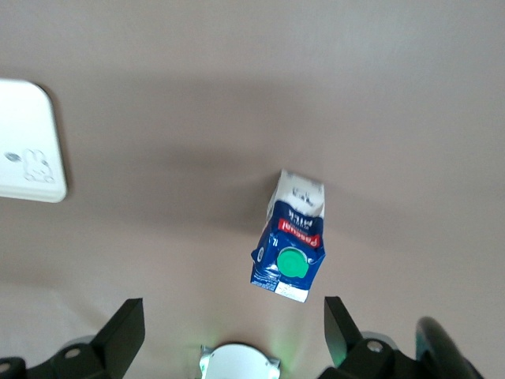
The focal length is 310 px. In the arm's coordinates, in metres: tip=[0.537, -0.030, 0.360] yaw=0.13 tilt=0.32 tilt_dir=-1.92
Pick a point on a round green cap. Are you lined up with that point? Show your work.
Round green cap: pixel (290, 261)
Where the gripper would land: (279, 140)
Offset right in the image ~ 0.029 m
Offset up in the image ~ -0.088 m
Image right, in the arm's axes = (cos(yaw), sin(yaw)) = (cos(0.13), sin(0.13)) = (0.992, 0.130)
Image up, in the arm's axes = (-sin(yaw), cos(yaw)) = (-0.130, 0.992)
Move = offset right * image right + offset up * image up = 0.029 * (0.992, 0.130) + (-0.088) * (-0.130, 0.992) = (0.040, -0.084) m
Goal = tip + move = (0.537, -0.030) + (0.040, -0.084) = (0.577, -0.114) m
Length of the move = sqrt(0.040**2 + (-0.084)**2) = 0.093 m
Lined up (within 0.02 m)? 0.093 >= 0.02, so no
